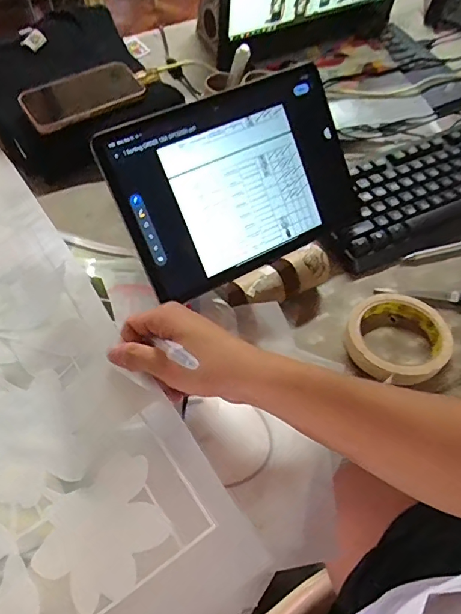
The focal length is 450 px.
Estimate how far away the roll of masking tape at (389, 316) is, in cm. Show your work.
Opposite edges: (343, 341), (453, 341)
Physical size ≈ 10.8 cm
Size in the image = 453 - 343 = 110 px
Distance from the camera = focal length · physical size / size in the image = 450 · 10.8 / 110 = 44.2 cm
